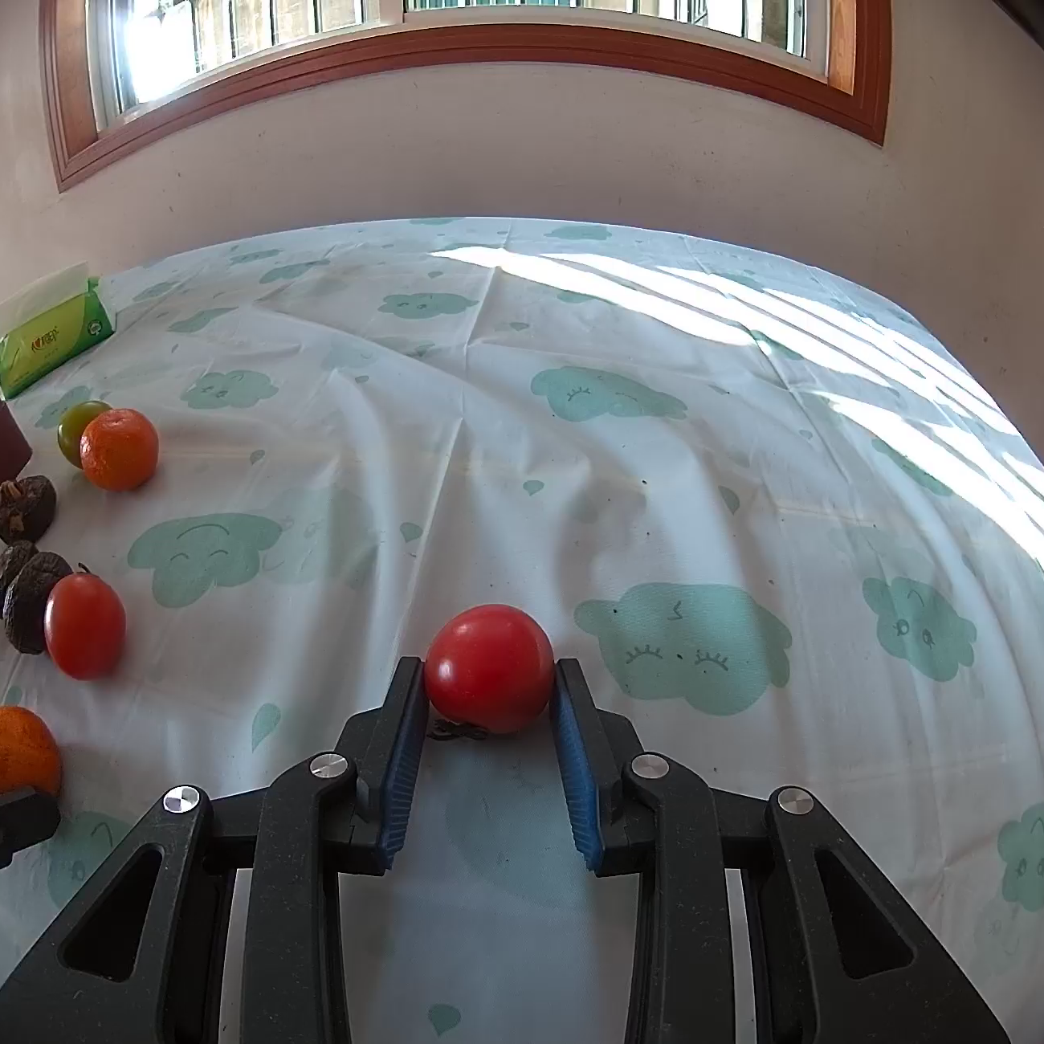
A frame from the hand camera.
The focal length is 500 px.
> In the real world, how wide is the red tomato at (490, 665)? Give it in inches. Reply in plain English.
The physical width of the red tomato at (490, 665) comes out to 1.2 in.
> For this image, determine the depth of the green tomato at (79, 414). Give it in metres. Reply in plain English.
From the viewpoint of this photo, the green tomato at (79, 414) is 0.180 m away.
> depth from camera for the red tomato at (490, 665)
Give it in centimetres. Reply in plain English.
Relative to the camera, the red tomato at (490, 665) sits at a depth of 10.5 cm.
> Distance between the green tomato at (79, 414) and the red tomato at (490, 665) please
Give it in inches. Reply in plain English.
The real-world distance between the green tomato at (79, 414) and the red tomato at (490, 665) is approximately 9.3 in.
